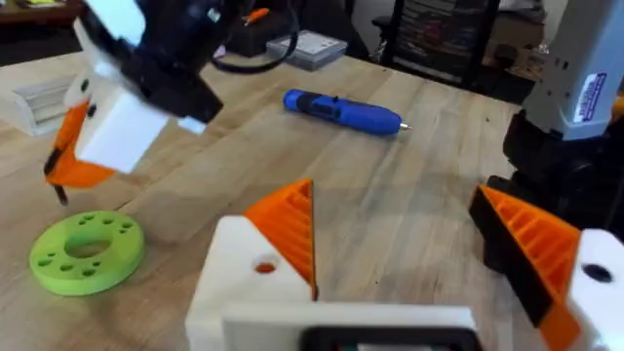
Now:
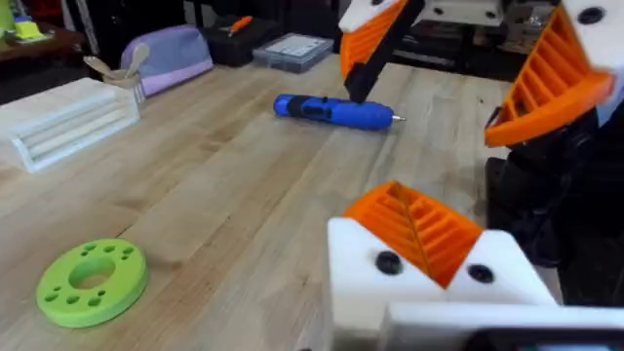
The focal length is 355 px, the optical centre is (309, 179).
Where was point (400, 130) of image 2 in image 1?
[406, 138]
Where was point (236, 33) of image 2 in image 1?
[252, 23]
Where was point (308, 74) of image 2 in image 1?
[320, 73]
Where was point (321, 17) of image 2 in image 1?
[335, 18]
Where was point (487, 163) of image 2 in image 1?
[490, 180]
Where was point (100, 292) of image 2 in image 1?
[95, 263]
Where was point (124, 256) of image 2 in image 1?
[122, 230]
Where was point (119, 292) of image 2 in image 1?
[114, 264]
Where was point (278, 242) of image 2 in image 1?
hidden
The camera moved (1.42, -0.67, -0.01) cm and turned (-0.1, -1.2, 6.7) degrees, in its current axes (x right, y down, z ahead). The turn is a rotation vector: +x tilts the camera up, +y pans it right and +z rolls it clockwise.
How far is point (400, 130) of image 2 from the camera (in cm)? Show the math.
Same point in image 1: (406, 138)
Lens distortion: small
Without the rotation = (406, 138) rotated by (0.1, 1.2, -6.7) degrees = (409, 126)
Parallax in x = 409 - 400 = 9 px, too small to triangulate
Depth ≈ 61.0 cm
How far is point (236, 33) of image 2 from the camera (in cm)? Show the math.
Same point in image 1: (252, 23)
Lens distortion: small
Without the rotation = (252, 23) rotated by (0.1, 1.2, -6.7) degrees = (242, 30)
Parallax in x = 242 - 236 = 6 px, too small to triangulate
Depth ≈ 84.6 cm
